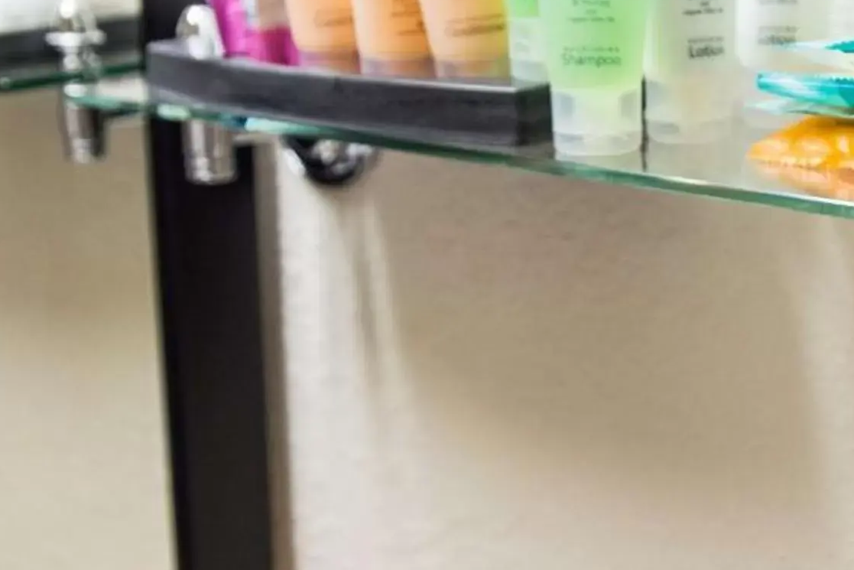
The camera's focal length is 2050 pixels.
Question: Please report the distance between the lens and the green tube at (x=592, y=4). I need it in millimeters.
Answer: 636

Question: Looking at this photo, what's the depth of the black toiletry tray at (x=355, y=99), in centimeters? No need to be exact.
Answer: 70

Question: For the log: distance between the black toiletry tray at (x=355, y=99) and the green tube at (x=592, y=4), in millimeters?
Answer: 105

